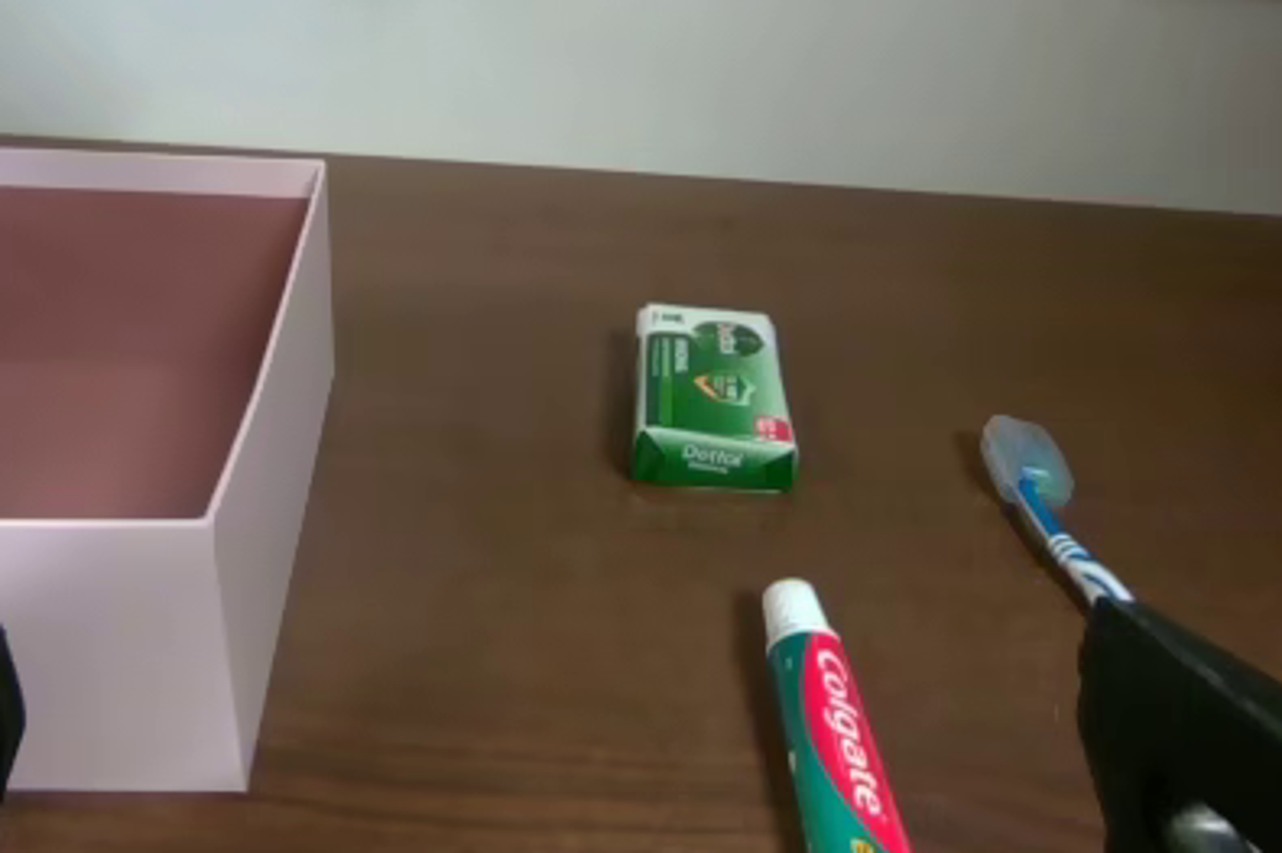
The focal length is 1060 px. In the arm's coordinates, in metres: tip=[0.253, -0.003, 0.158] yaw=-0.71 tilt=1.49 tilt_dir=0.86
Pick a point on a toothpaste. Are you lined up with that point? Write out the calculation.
Toothpaste: pixel (832, 741)
Spot straight below the gripper: below the picture
Offset right in the picture ≈ 0.087 m
Offset up in the picture ≈ 0.110 m
Picture right, in the arm's axes = (cos(yaw), sin(yaw)) = (cos(-0.71), sin(-0.71)) = (0.758, -0.652)
Picture up, in the arm's axes = (-sin(yaw), cos(yaw)) = (0.652, 0.758)
Move = offset right * picture right + offset up * picture up = 0.087 * (0.758, -0.652) + 0.110 * (0.652, 0.758) = (0.138, 0.027) m
New position = tip + move = (0.253, -0.003) + (0.138, 0.027) = (0.391, 0.024) m
Distance to move = sqrt(0.138^2 + 0.027^2) = 0.141 m
Lined up (within 0.02 m)? 0.141 >= 0.02, so no
